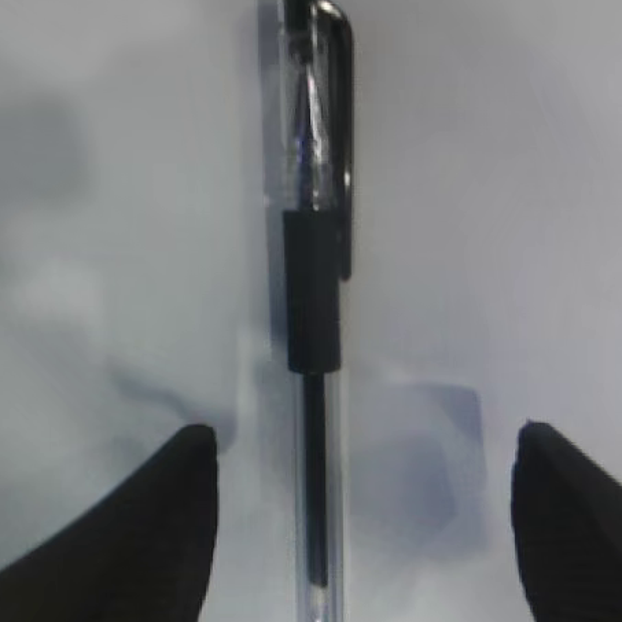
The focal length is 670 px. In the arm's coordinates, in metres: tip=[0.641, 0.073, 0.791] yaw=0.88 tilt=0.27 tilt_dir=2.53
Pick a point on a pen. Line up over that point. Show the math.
Pen: at (315, 305)
Where the gripper would land: (365, 447)
Offset right in the image ≈ -0.009 m
Offset up in the image ≈ 0.030 m
Image right, in the arm's axes = (cos(yaw), sin(yaw)) = (cos(0.88), sin(0.88)) = (0.637, 0.771)
Image up, in the arm's axes = (-sin(yaw), cos(yaw)) = (-0.771, 0.637)
Move = offset right × image right + offset up × image up = -0.009 × (0.637, 0.771) + 0.030 × (-0.771, 0.637) = (-0.029, 0.012) m
Target = tip + move = (0.641, 0.073) + (-0.029, 0.012) = (0.612, 0.085) m
Distance to move = √((-0.029)² + 0.012²) = 0.031 m
Lined up to begin with (within 0.02 m)? 0.031 ≥ 0.02, so no
